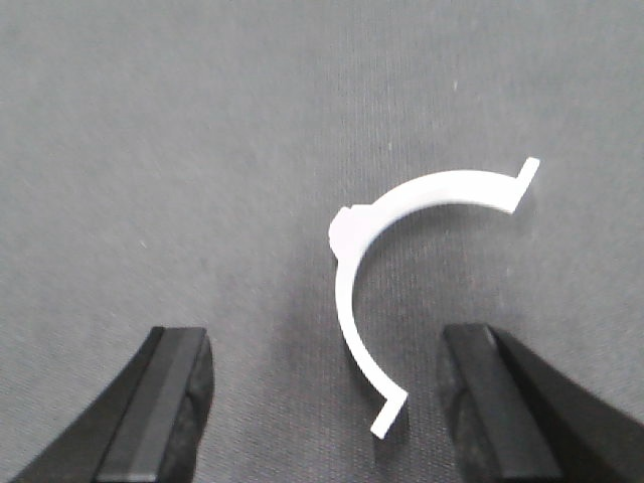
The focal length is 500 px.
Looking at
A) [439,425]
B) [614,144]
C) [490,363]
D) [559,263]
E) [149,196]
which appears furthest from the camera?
[149,196]

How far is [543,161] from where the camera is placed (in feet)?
0.892

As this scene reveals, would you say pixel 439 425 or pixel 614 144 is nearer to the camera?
pixel 439 425

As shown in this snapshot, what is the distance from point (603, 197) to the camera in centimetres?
25.9

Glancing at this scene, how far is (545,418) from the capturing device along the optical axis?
8.4 cm

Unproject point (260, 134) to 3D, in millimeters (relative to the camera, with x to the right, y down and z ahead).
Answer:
(-37, -57, 309)

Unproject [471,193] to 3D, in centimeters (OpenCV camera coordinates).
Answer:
(7.9, -1.7, 26.3)

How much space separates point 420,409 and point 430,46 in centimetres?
21.7

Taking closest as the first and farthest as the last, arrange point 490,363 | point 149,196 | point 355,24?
point 490,363, point 149,196, point 355,24

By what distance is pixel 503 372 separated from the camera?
0.096 m

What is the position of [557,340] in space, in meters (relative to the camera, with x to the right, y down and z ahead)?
(0.110, 0.053, 0.234)

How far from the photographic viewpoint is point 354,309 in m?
0.255

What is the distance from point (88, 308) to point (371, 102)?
0.203 meters

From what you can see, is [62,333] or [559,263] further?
[62,333]

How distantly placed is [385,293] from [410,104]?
0.390 feet

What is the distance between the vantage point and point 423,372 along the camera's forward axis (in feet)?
0.780

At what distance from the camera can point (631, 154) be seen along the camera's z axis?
0.872 feet

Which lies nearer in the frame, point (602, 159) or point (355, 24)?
point (602, 159)

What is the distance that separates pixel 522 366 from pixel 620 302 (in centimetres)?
17.6

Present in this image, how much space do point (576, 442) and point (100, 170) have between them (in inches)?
12.03

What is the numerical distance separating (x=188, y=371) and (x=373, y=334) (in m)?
0.165

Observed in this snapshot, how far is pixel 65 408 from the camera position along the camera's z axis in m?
0.257

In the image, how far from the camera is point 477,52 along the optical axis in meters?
0.309
